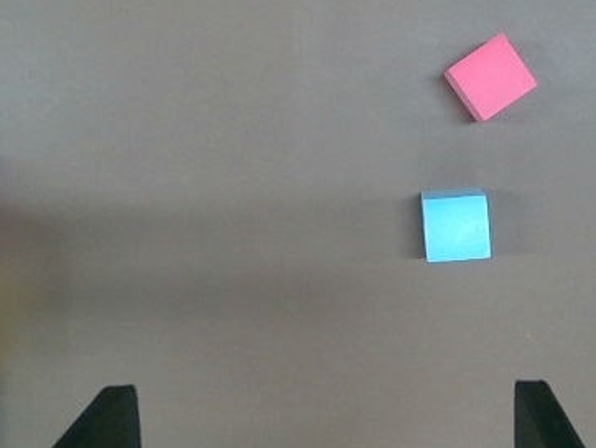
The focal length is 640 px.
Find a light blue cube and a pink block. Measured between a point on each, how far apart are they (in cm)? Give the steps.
Light blue cube: pixel (455, 213), depth ≈ 59.5 cm
Pink block: pixel (488, 78), depth ≈ 58.5 cm
Difference across the image ≈ 12.8 cm
Depth difference = 59.5 - 58.5 = 1.0 cm
Total distance = sqrt(difference across the image^2 + depth difference^2) = sqrt(12.8^2 + 1.0^2) = 12.8 cm
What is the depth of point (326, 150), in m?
0.654
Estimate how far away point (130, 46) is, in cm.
65.7
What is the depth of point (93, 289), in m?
0.678
